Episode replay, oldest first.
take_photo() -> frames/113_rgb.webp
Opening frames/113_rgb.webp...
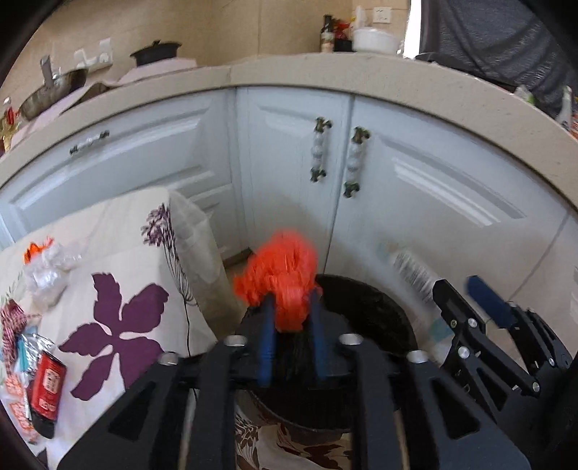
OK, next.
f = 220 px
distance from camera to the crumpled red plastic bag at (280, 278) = 11.5 centimetres
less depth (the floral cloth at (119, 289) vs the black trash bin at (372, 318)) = the floral cloth
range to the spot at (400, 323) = 31.8 centimetres
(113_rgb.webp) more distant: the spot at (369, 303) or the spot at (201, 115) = the spot at (201, 115)
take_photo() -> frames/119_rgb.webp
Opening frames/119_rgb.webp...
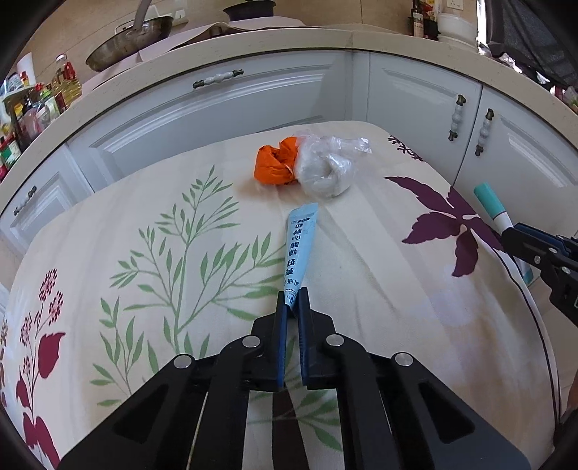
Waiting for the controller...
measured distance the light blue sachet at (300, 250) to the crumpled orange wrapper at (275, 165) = 8.2 centimetres
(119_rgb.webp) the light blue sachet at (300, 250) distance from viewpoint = 13.4 centimetres
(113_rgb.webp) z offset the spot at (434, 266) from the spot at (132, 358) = 18.4 centimetres
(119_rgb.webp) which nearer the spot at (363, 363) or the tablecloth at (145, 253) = the spot at (363, 363)
